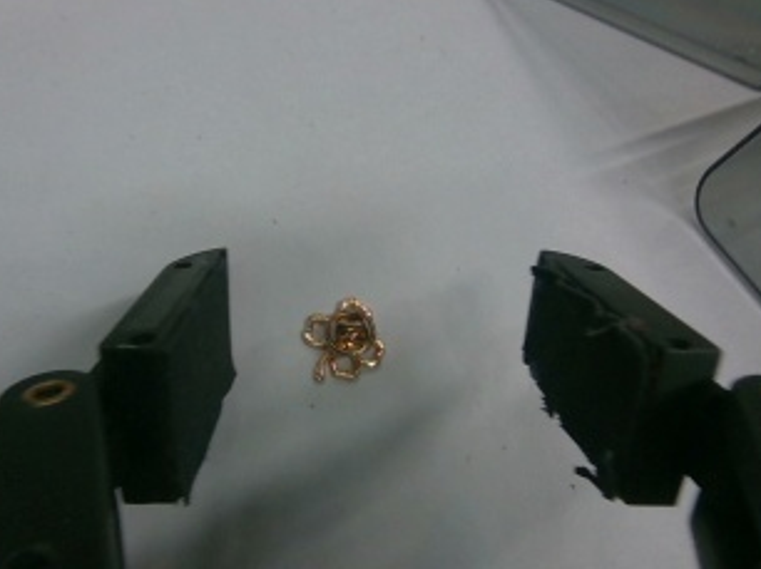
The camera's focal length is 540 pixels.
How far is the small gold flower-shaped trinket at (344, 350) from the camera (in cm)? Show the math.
Actual span: about 1.6 cm
Endpoints: (331, 315), (355, 377)
Span in the image = sqrt((355 - 331)^2 + (377 - 315)^2) = 66 px
Depth = focal length * actual span / span in the image = 540 * 1.6 / 66 = 13.1 cm
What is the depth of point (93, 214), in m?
0.132
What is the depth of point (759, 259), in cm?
16.4
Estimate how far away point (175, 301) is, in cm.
7.9
